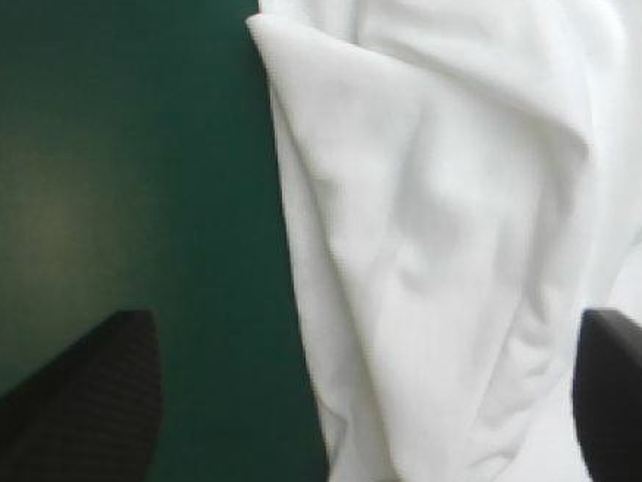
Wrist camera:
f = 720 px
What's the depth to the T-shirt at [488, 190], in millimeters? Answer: Approx. 248 millimeters
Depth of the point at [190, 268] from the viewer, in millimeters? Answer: Approx. 257 millimeters
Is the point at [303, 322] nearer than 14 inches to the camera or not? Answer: Yes
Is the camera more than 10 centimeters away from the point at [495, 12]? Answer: Yes
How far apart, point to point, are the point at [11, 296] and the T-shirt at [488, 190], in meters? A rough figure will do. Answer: Approx. 0.17 meters
